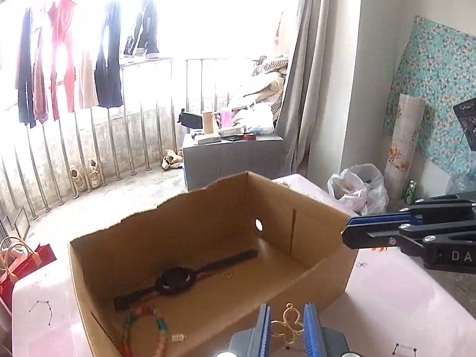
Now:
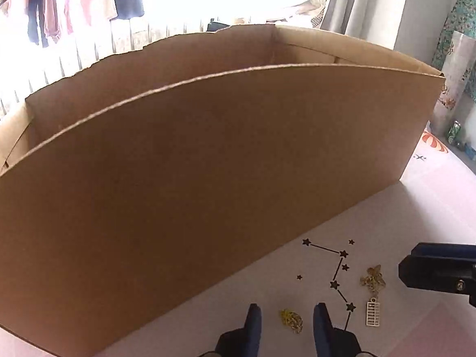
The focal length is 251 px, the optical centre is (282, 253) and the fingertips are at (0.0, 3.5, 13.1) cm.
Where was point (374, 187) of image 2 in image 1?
[328, 300]
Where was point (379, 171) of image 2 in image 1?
[329, 289]
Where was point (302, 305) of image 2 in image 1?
out of view
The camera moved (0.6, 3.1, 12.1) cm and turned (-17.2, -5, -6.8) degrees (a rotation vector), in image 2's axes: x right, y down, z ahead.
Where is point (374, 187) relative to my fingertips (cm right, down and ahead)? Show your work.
Same point in image 1: (328, 300)
Lens distortion: too large to triangulate
Depth by eye ≈ 18.5 cm
Right of the camera ≈ 7.3 cm
Down from the camera ≈ -5.3 cm
From the fingertips = (right, down, depth) − fingertips = (7.3, -5.3, 18.5) − (0.0, 3.5, 13.1) = (7.3, -8.8, 5.4) cm
Between the fingers? no
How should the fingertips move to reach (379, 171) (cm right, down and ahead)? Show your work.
Same point in image 1: (329, 289)
Lens distortion: too large to triangulate
Depth by eye ≈ 16.6 cm
Right of the camera ≈ 7.0 cm
Down from the camera ≈ -5.9 cm
From the fingertips = (right, down, depth) − fingertips = (7.0, -5.9, 16.6) − (0.0, 3.5, 13.1) = (7.0, -9.4, 3.5) cm
Between the fingers? no
